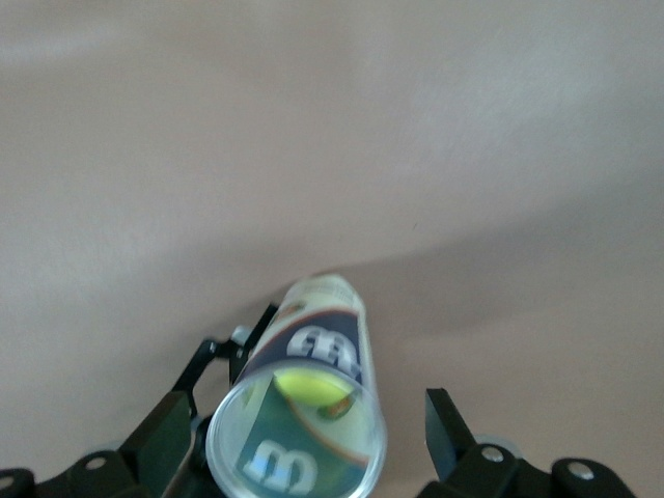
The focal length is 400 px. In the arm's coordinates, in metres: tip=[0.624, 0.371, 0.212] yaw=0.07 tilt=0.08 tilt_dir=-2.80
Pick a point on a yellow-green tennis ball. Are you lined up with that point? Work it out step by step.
Yellow-green tennis ball: at (314, 388)
Spot straight below the gripper: (312, 381)
Offset right in the image ≈ 0.001 m
Offset up in the image ≈ -0.006 m
Image right, in the arm's axes = (cos(yaw), sin(yaw)) = (cos(0.07), sin(0.07)) = (0.998, 0.070)
Image up, in the arm's axes = (-sin(yaw), cos(yaw)) = (-0.070, 0.998)
Move = offset right * image right + offset up * image up = 0.001 * (0.998, 0.070) + (-0.006) * (-0.070, 0.998) = (0.001, -0.006) m
Goal = tip + move = (0.624, 0.371) + (0.001, -0.006) = (0.625, 0.365) m
Distance to move = sqrt(0.001^2 + (-0.006)^2) = 0.006 m
Lined up (within 0.02 m)? 0.006 < 0.02, so yes
